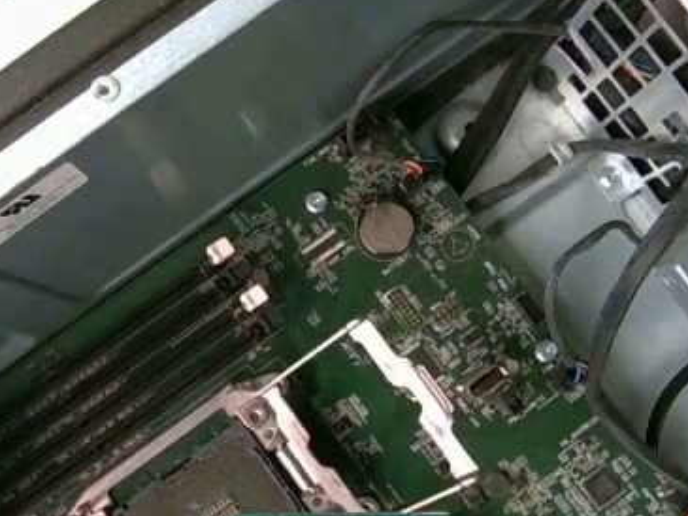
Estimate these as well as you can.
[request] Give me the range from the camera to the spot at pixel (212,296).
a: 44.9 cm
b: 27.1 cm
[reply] b
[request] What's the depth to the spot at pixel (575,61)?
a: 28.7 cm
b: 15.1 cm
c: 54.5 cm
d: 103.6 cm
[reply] a
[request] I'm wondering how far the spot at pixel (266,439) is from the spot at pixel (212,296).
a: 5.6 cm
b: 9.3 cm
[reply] a
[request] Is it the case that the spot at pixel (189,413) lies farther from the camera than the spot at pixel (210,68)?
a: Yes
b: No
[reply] a
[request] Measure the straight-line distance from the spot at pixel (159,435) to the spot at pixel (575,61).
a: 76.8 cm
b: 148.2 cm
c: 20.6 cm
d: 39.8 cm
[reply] c
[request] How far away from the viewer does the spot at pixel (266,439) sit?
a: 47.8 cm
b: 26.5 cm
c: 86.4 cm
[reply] b
